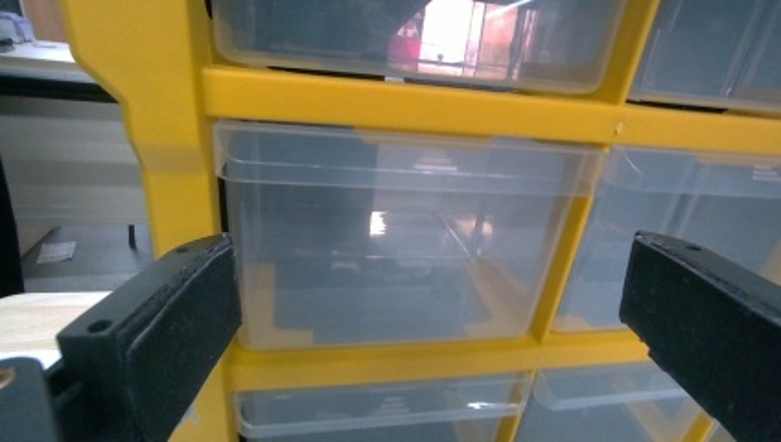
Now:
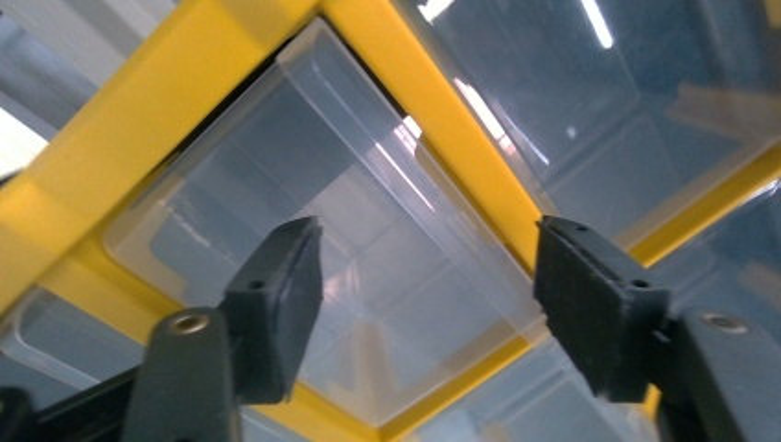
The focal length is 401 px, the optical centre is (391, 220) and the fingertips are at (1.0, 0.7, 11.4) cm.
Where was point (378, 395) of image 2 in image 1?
[513, 308]
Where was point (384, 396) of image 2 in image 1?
[518, 306]
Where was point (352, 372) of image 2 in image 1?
[485, 304]
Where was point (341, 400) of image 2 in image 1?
[483, 332]
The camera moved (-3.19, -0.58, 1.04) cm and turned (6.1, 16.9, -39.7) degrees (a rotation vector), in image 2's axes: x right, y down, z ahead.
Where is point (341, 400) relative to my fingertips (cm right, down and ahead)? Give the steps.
In image 1: (483, 332)
Lens distortion: small
Without the rotation = (483, 332) rotated by (-6.1, -16.9, 39.7) degrees = (262, 372)
Disparity in x = 262 − 341 = -79 px
Pixels from centre = 262 − 391 = -129 px
Depth = (focal length × move right − pixels from centre × move ahead) ÷ disparity = (401 × (-3.19) − (-129) × 1.04) ÷ (-79) = (-1279.19 − (-134.16)) ÷ (-79) = -1145.03 ÷ (-79) = 14.5 cm
Right of the camera = (x − centre x) × depth ÷ focal length = (341 − 391) × 14.5 ÷ 401 = -1.8 cm
Down from the camera = (y − centre y) × depth ÷ focal length = (400 − 220) × 14.5 ÷ 401 = 6.5 cm
From the fingertips = (right, down, depth) − fingertips = (-1.8, 6.5, 14.5) − (1.0, 0.7, 11.4) = (-2.8, 5.8, 3.1) cm
Would the fingertips close on that exact spot? no
